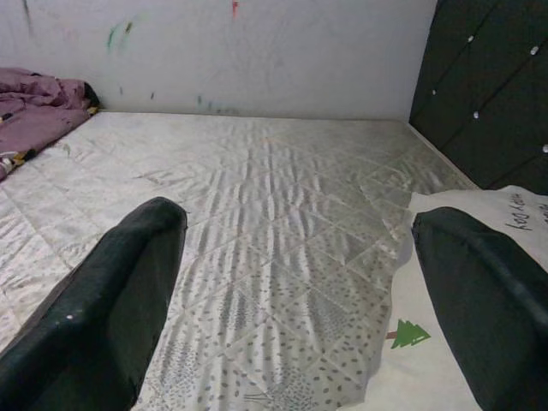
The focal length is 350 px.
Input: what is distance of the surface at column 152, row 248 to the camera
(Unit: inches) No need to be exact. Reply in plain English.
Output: Looks like 3 inches.
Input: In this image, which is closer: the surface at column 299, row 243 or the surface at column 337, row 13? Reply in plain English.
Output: The surface at column 299, row 243, I think.
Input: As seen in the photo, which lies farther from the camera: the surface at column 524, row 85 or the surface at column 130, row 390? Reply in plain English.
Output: The surface at column 524, row 85 is farther.
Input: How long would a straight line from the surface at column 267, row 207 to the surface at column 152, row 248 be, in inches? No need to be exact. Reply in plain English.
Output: Best guess: 29 inches.
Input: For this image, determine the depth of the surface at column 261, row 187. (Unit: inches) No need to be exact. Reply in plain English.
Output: Close to 35 inches.
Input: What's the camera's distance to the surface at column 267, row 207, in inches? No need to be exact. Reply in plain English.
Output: About 32 inches.
